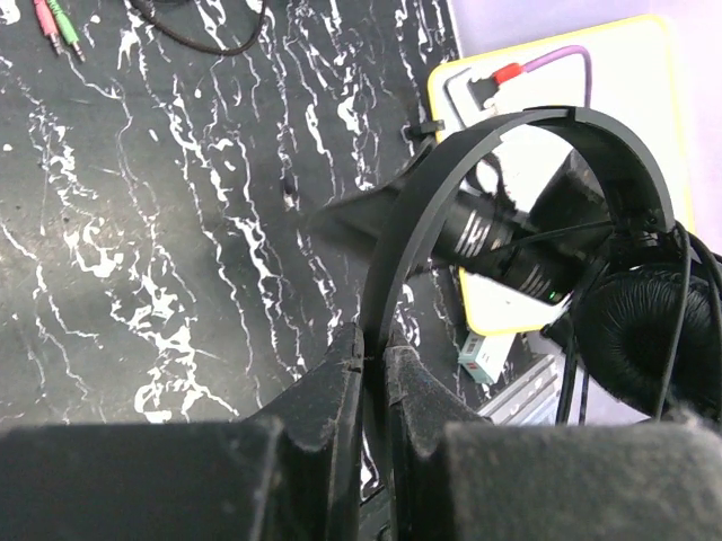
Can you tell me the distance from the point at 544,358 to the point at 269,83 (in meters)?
0.597

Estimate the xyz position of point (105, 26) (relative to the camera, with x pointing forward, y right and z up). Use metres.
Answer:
(0.397, -0.204, 0.195)

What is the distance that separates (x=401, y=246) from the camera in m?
0.132

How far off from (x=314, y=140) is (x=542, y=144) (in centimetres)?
28.0

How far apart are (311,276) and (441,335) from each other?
213mm

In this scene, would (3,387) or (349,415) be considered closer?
(349,415)

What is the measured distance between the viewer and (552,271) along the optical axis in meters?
0.340

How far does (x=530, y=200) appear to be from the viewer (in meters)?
0.605

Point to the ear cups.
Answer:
(661, 338)

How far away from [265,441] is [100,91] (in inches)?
17.13

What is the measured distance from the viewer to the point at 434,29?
664 millimetres

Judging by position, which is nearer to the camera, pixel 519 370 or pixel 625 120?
pixel 625 120

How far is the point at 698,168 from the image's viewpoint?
1.857 feet

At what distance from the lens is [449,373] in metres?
0.637

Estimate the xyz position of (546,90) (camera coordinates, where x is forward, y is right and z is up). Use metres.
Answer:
(0.582, 0.226, 0.218)

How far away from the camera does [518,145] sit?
0.595 m

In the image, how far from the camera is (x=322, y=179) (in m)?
0.525

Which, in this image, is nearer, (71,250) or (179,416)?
(71,250)
